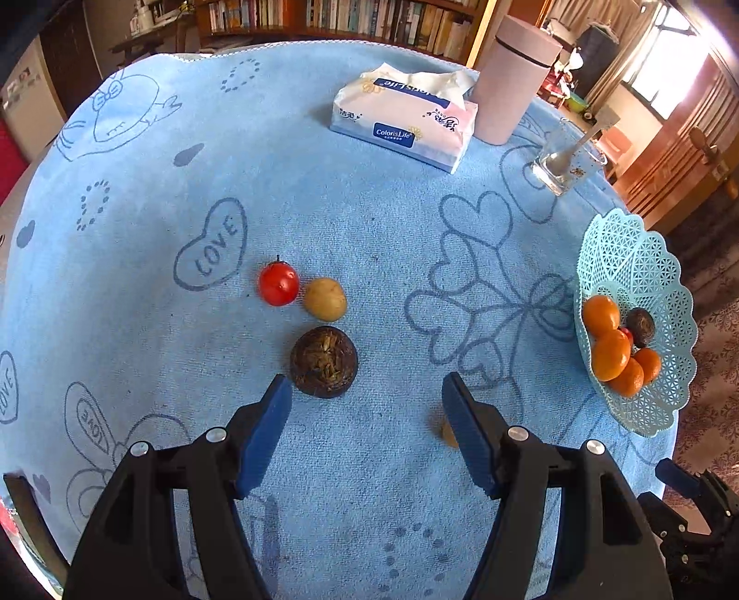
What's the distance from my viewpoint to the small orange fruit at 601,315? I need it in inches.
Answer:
6.9 in
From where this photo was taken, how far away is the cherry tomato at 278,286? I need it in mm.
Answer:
165 mm
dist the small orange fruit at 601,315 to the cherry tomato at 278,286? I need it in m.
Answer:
0.248 m
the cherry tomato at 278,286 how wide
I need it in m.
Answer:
0.027 m
